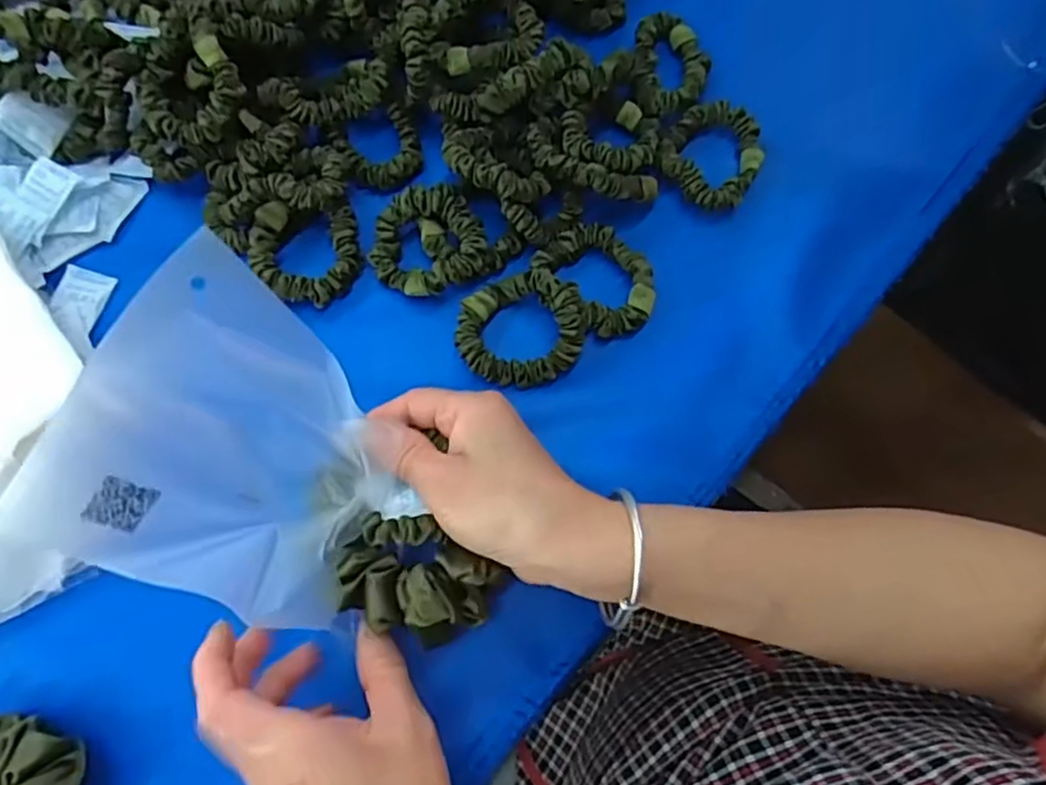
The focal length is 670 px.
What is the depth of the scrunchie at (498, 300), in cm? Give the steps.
Edges: (455, 330), (586, 329)
True size ~ 7.1 cm
Size in pixels = sqrt((586 - 455)**2 + (330 - 329)**2) = 131 px
Distance = focal length * true size / size in pixels = 670 * 7.1 / 131 = 36.3 cm
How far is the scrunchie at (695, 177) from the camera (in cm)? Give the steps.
Edges: (711, 101), (711, 210)
True size ~ 6.4 cm
Size in pixels = 210 - 101 = 109 px
Distance = focal length * true size / size in pixels = 670 * 6.4 / 109 = 39.3 cm
